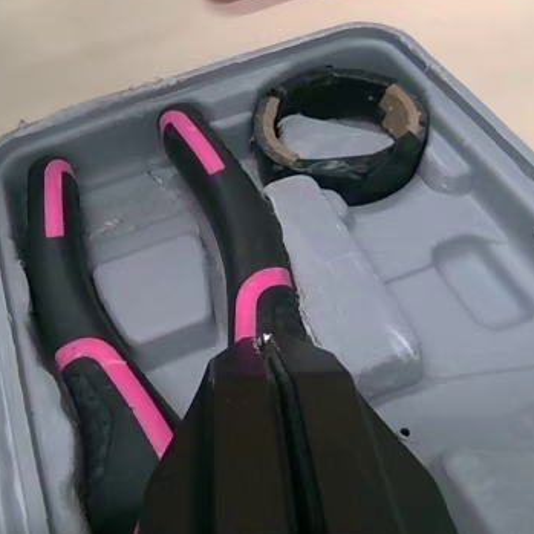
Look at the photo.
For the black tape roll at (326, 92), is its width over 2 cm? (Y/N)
Y

